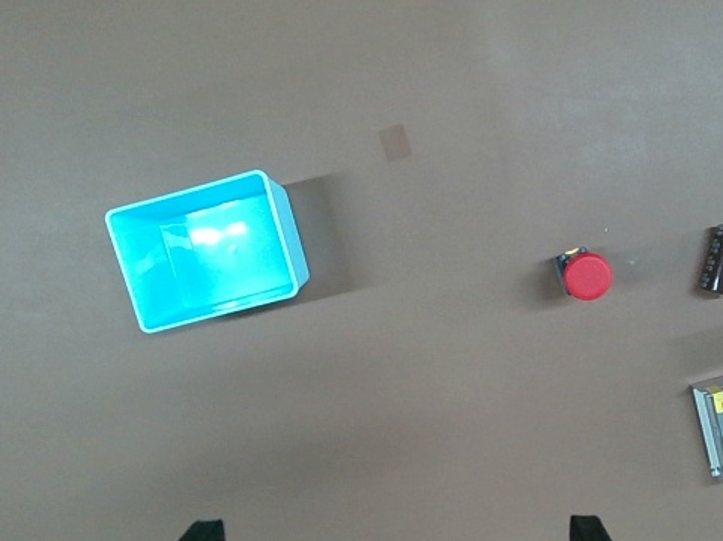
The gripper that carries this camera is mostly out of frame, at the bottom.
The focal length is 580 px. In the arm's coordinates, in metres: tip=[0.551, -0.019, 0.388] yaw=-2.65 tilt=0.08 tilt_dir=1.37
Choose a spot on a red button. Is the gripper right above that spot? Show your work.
Red button: pixel (588, 274)
Going straight down, the gripper lands at: (449, 313)
Offset right in the picture ≈ 0.115 m
Offset up in the picture ≈ 0.043 m
Picture right, in the arm's axes = (cos(yaw), sin(yaw)) = (cos(-2.65), sin(-2.65)) = (-0.882, -0.472)
Picture up, in the arm's axes = (-sin(yaw), cos(yaw)) = (0.472, -0.882)
Move = offset right × picture right + offset up × picture up = 0.115 × (-0.882, -0.472) + 0.043 × (0.472, -0.882) = (-0.081, -0.092) m
Goal = tip + move = (0.551, -0.019) + (-0.081, -0.092) = (0.470, -0.111) m
Length of the move = √((-0.081)² + (-0.092)²) = 0.123 m
Lined up (within 0.02 m)? 0.123 ≥ 0.02, so no
